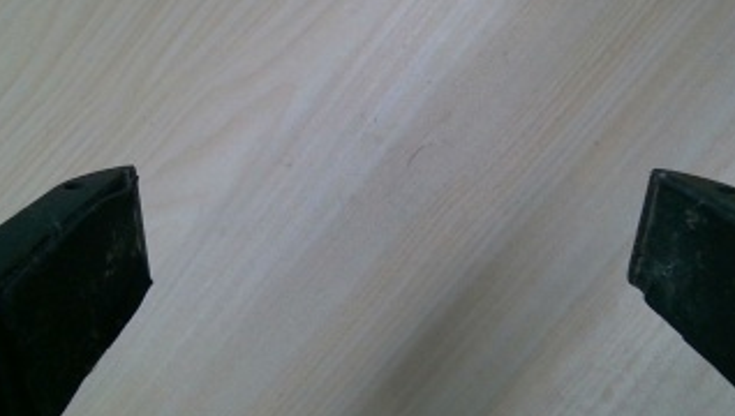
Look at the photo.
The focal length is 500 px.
Query: So how far away from us is pixel (359, 8) in this picture in centimetres?
Result: about 20.1 cm
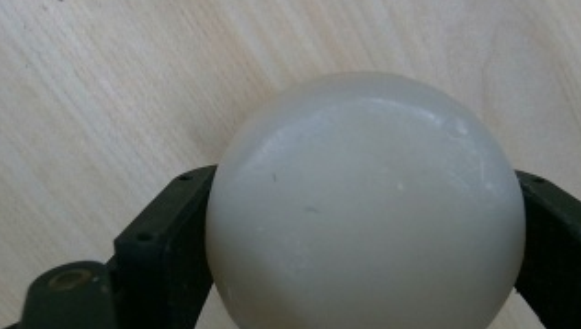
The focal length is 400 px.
Query: So how far away from us is pixel (249, 226) in this picture in centimetres?
Result: about 7.5 cm
